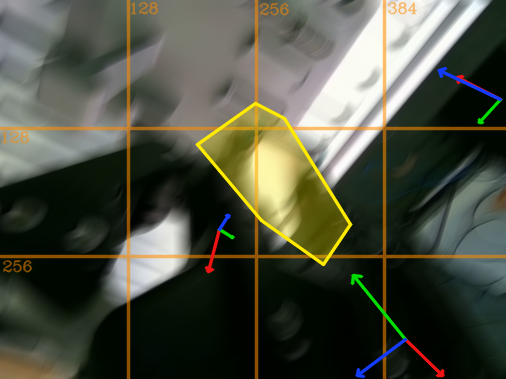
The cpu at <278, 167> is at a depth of 152 millimetres.
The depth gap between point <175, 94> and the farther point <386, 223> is 1100 millimetres.
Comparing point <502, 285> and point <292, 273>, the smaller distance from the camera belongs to point <292, 273>.
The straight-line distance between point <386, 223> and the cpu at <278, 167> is 1377 millimetres.
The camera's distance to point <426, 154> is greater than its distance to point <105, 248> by 1211 millimetres.
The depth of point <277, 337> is 60 millimetres.
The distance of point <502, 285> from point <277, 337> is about 1930 millimetres.
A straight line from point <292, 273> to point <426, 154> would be 1396 millimetres long.
